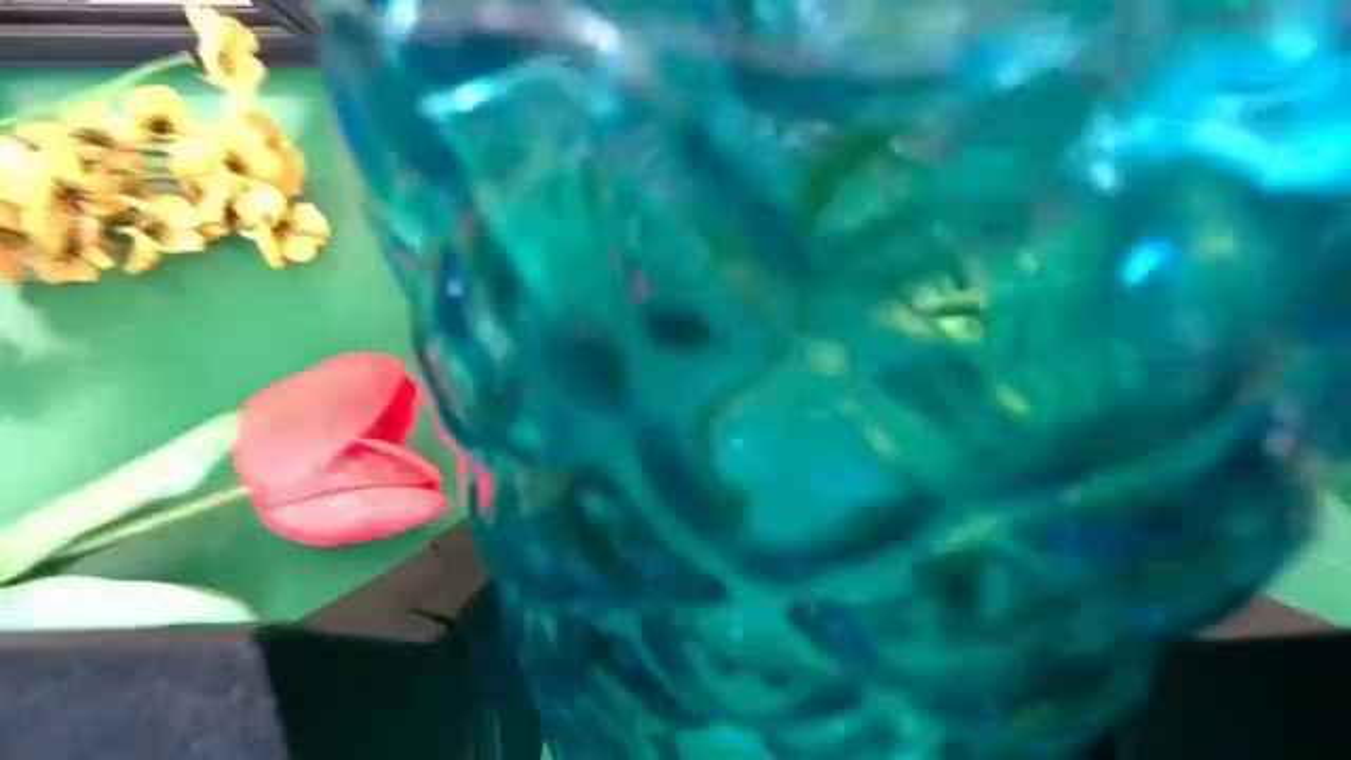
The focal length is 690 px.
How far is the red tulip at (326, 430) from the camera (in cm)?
18.0
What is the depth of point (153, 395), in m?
0.218
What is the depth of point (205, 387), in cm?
22.2
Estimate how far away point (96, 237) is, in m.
0.273
